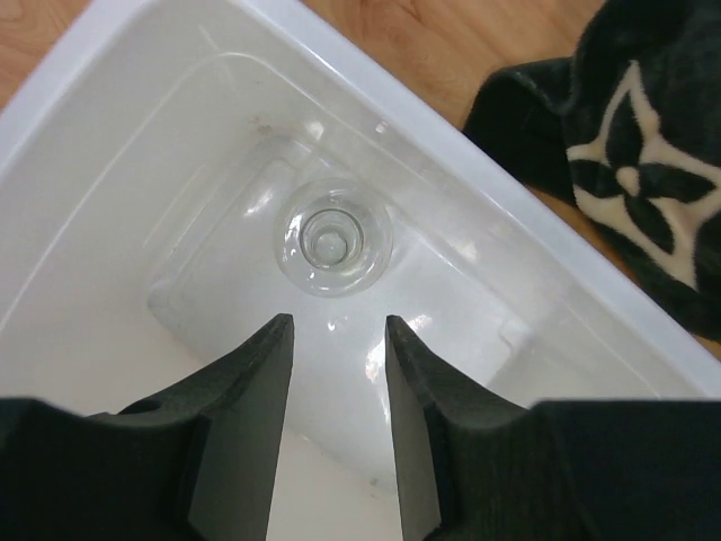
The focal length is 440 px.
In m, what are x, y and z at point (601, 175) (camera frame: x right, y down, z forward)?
(0.164, -0.062, 0.293)

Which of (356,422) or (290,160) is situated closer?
(290,160)

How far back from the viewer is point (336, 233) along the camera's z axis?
13.21 inches

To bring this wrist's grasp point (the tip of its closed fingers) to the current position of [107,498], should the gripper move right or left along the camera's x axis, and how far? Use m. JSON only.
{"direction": "left", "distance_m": 0.020}

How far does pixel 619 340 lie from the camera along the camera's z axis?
7.57 inches

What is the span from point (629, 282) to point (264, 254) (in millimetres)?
246

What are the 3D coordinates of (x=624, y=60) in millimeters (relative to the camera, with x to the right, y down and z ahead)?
(170, -132, 275)

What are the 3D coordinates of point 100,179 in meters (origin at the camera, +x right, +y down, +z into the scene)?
(-0.117, -0.040, 0.198)

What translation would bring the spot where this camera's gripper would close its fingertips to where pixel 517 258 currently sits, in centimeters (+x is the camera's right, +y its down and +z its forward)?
(7.9, -2.4, 4.8)

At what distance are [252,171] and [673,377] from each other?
282 mm

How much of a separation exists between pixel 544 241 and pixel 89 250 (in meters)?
0.220

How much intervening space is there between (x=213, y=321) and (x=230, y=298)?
23mm

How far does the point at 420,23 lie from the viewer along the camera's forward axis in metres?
0.318

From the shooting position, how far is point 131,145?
0.655 ft

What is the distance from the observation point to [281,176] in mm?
329

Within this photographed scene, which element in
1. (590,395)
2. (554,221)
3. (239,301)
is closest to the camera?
(554,221)

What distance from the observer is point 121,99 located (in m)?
0.173

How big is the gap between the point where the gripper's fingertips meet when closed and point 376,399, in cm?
22.3

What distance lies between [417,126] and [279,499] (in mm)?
331

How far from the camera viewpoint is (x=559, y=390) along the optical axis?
0.328 m

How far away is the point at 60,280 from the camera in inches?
8.67

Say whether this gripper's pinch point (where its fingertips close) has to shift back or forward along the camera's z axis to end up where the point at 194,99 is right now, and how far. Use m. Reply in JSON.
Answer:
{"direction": "forward", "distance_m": 0.060}

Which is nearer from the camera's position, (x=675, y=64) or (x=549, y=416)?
(x=549, y=416)

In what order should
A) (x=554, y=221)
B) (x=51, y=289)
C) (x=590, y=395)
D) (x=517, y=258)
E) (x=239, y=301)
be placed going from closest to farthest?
(x=554, y=221) → (x=517, y=258) → (x=51, y=289) → (x=590, y=395) → (x=239, y=301)

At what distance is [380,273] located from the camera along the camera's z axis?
0.340 metres

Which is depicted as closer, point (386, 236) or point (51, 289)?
point (51, 289)

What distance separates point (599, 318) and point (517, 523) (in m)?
0.170
